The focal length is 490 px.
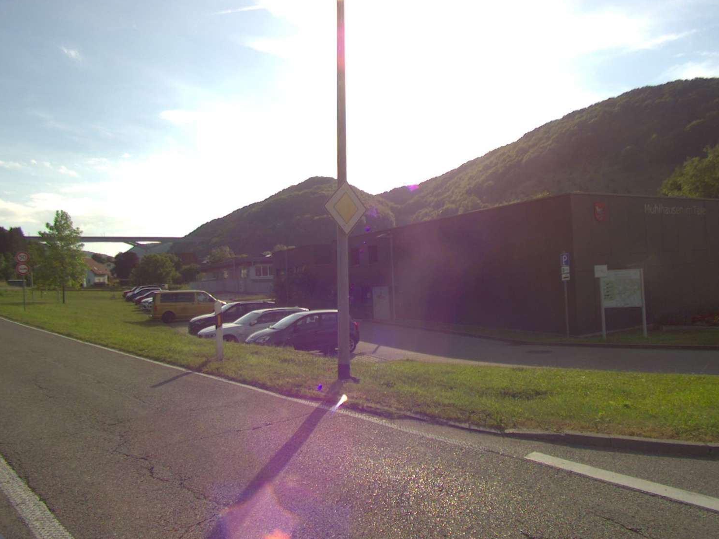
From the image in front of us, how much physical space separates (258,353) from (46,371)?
16.8 ft

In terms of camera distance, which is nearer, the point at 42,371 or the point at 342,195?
the point at 342,195

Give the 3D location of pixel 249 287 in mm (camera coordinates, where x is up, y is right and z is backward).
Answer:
(-2538, -15571, -68144)

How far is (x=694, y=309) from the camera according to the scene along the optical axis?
19.2 m

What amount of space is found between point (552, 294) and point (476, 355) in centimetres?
676

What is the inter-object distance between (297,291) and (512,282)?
809 inches

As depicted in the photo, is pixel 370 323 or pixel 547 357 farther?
pixel 370 323

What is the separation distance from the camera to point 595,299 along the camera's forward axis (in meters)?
20.0

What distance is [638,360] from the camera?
41.3 ft

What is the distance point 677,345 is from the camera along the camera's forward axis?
47.1ft

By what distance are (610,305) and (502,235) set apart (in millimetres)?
6829

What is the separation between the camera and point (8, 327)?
16.1 m

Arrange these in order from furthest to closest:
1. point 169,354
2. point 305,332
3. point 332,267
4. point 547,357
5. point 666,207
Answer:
1. point 332,267
2. point 666,207
3. point 305,332
4. point 547,357
5. point 169,354

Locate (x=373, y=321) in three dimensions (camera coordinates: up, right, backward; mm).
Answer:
(-2951, 798, -28215)

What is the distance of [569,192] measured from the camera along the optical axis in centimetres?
2105

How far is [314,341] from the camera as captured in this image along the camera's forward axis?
16050 mm

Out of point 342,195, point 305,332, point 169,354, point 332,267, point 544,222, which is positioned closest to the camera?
point 342,195

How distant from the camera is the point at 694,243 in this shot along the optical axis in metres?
23.7

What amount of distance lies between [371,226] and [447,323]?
20128mm

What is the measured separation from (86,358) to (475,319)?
750 inches

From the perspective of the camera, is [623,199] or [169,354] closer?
[169,354]

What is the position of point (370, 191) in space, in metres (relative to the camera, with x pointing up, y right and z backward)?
(1.11, 0.16, -7.09)

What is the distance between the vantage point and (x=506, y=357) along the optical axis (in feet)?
48.8
